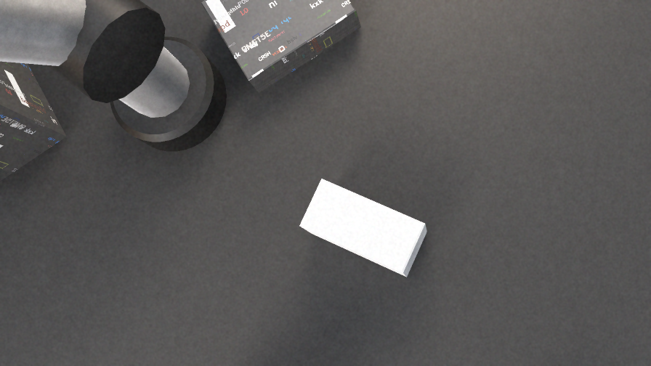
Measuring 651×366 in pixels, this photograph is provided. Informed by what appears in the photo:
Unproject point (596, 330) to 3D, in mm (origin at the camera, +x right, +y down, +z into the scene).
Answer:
(164, 89, 412)

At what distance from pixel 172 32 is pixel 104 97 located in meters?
0.15

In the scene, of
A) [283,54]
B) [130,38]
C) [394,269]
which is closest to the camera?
[130,38]

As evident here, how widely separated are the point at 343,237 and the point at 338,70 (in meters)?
0.13

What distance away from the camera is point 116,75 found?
0.36 m

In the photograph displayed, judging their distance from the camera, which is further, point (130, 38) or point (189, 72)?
point (189, 72)

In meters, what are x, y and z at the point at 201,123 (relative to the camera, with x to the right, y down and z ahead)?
(-0.082, -0.039, 0.455)

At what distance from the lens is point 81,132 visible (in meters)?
0.50

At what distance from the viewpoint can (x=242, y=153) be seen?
47.3 cm

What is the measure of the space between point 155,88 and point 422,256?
197 mm

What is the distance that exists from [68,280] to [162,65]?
174 millimetres

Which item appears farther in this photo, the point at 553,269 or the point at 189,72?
the point at 189,72

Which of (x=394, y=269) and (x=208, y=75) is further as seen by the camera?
(x=208, y=75)

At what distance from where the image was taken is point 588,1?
0.45 meters

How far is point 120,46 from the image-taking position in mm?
346

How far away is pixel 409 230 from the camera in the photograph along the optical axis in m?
0.40

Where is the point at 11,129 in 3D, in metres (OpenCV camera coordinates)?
(-0.208, -0.035, 0.454)

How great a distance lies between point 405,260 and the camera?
1.311 ft

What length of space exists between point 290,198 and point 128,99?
122 mm

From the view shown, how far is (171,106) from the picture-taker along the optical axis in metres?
0.44

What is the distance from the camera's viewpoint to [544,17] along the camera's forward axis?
0.46m

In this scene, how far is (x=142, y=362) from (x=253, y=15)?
24.5 centimetres

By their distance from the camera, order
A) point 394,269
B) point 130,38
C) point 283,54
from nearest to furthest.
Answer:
point 130,38
point 394,269
point 283,54
